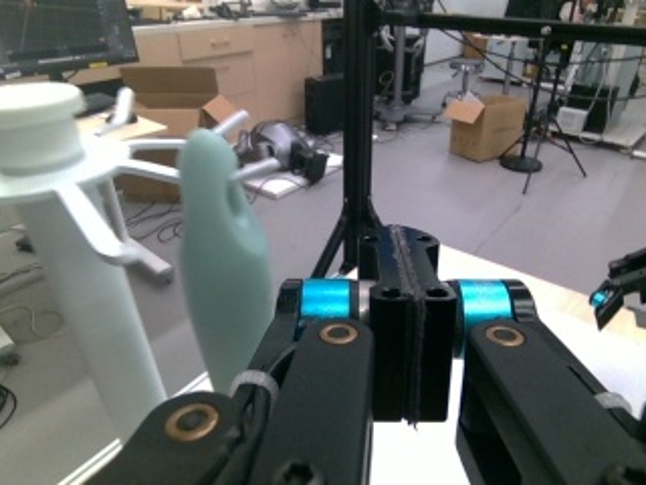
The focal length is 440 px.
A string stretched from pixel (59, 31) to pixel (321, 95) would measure 205.3 cm.
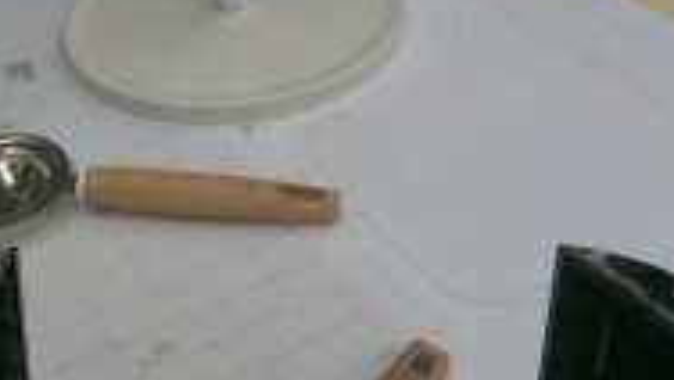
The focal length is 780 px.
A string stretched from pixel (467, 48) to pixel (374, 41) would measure 5.4 cm.
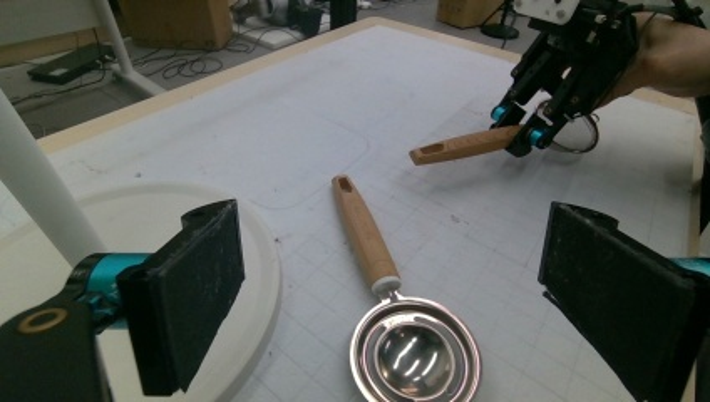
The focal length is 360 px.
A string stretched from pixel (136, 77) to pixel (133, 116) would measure 162.8 cm.
